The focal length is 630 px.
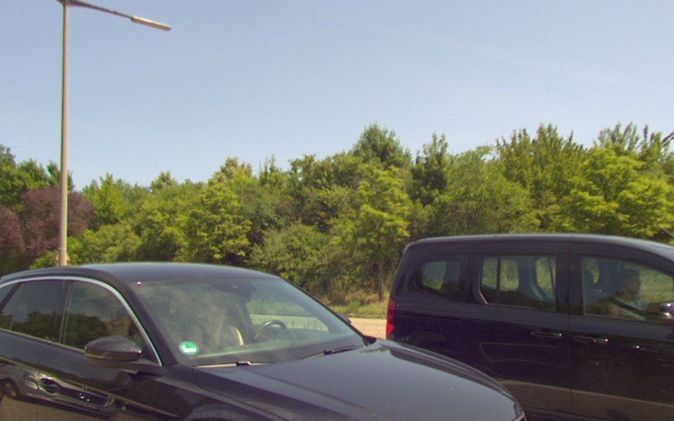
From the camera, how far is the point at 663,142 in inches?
1513

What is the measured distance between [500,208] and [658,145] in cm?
1326

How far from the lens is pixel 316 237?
3308 centimetres

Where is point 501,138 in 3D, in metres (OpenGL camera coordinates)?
(8.36, 3.53, -33.44)

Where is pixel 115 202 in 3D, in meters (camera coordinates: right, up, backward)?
(-17.17, 0.62, -48.28)

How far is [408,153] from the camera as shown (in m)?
40.7

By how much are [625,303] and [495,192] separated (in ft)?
79.7

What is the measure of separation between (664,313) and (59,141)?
15.8 meters

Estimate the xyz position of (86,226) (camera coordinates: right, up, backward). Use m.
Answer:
(-19.16, -1.17, -47.34)

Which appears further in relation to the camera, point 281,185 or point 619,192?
point 281,185

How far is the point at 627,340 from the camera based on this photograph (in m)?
5.04

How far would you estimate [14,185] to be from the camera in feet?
159

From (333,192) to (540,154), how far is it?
35.7ft

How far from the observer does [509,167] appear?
33323mm

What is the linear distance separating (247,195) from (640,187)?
797 inches

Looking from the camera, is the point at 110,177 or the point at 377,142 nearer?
the point at 377,142

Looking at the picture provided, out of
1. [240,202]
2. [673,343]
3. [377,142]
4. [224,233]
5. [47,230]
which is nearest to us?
[673,343]

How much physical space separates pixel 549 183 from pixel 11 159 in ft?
153

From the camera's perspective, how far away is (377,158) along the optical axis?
4060 centimetres

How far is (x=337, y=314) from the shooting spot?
3.83m

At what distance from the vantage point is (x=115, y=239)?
44.3 meters

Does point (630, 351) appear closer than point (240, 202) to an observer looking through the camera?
Yes

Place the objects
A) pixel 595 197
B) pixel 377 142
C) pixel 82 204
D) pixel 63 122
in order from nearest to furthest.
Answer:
pixel 63 122 < pixel 595 197 < pixel 377 142 < pixel 82 204
